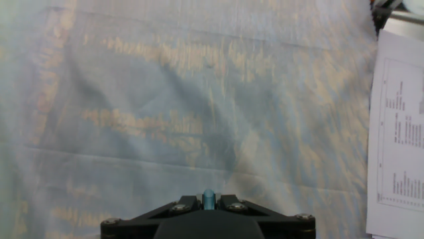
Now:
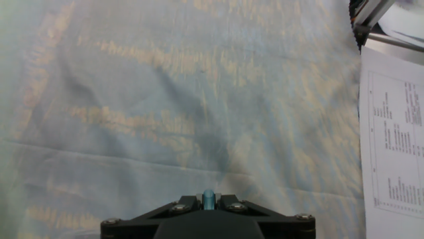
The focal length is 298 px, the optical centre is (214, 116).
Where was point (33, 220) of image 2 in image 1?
[58, 219]
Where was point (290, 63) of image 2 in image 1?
[301, 52]
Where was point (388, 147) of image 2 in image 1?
[397, 141]
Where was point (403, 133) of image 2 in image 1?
[414, 126]
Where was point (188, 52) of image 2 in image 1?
[195, 46]
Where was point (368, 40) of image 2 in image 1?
[389, 20]
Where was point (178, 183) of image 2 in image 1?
[188, 183]
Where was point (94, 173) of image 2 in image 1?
[109, 175]
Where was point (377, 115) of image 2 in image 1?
[389, 107]
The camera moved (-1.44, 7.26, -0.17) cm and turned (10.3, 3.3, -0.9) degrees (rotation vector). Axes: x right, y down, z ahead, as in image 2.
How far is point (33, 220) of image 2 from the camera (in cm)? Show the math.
Same point in image 1: (58, 219)
Lens distortion: small
With the camera's turn undone = (58, 219) rotated by (-10.3, -3.3, 0.9) degrees = (18, 286)
Parallax in y = 286 − 220 = 66 px
Pixels from centre = 286 − 116 = 170 px
Depth = (focal length × move down − pixels from centre × move ahead) ÷ parallax = (298 × 7.26 − 170 × (-0.17)) ÷ 66 = (2163.48 − (-28.9)) ÷ 66 = 2192.38 ÷ 66 = 33.2 cm
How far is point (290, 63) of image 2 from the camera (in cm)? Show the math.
Same point in image 1: (301, 52)
Lens distortion: small
With the camera's turn undone = (301, 52) rotated by (-10.3, -3.3, 0.9) degrees = (282, 108)
Parallax in y = 108 − 63 = 45 px
Pixels from centre = 108 − 116 = -8 px
Depth = (focal length × move down − pixels from centre × move ahead) ÷ parallax = (298 × 7.26 − (-8) × (-0.17)) ÷ 45 = (2163.48 − 1.36) ÷ 45 = 2162.12 ÷ 45 = 48.0 cm
